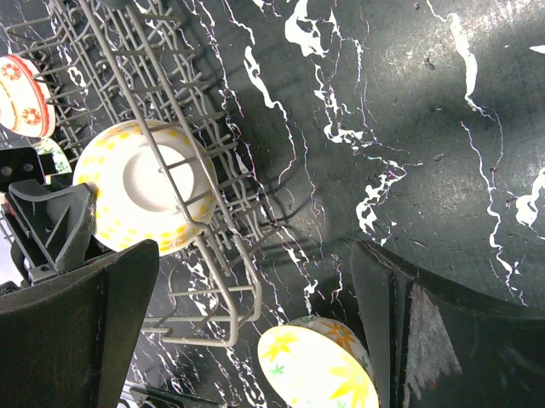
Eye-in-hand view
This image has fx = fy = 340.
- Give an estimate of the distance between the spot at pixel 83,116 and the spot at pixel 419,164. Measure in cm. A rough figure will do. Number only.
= 42
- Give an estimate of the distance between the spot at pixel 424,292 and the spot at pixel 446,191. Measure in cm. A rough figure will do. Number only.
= 17
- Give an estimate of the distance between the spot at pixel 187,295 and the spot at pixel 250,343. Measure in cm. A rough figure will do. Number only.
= 11
